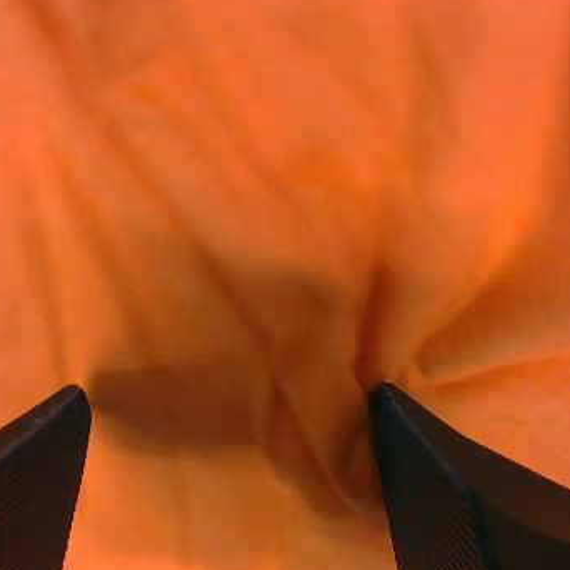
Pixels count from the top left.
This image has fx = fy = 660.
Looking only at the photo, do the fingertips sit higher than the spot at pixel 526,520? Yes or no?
Yes.
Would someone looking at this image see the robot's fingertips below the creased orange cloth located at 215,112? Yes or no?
Yes.
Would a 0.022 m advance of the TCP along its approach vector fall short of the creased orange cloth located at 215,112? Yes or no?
Yes.
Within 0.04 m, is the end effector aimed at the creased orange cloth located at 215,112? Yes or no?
No.
